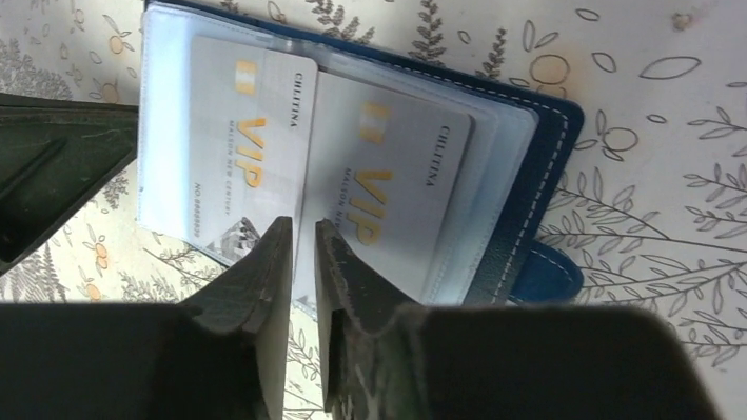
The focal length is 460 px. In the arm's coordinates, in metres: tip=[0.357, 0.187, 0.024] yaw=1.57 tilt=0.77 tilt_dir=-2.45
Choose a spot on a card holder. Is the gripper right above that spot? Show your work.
Card holder: at (489, 252)
Where the gripper would land: (323, 214)
Gap right in the picture ≈ 0.055 m
Gap up in the picture ≈ -0.001 m
Picture right, in the arm's axes = (cos(yaw), sin(yaw)) = (cos(1.57), sin(1.57)) = (0.001, 1.000)
Picture up, in the arm's axes = (-sin(yaw), cos(yaw)) = (-1.000, 0.001)
Move = gap right × picture right + gap up × picture up = 0.055 × (0.001, 1.000) + (-0.001) × (-1.000, 0.001) = (0.001, 0.055) m
Goal = tip + move = (0.357, 0.187) + (0.001, 0.055) = (0.358, 0.242) m
Length of the move = √(0.001² + 0.055²) = 0.055 m
Lined up (within 0.02 m)? 0.055 ≥ 0.02, so no
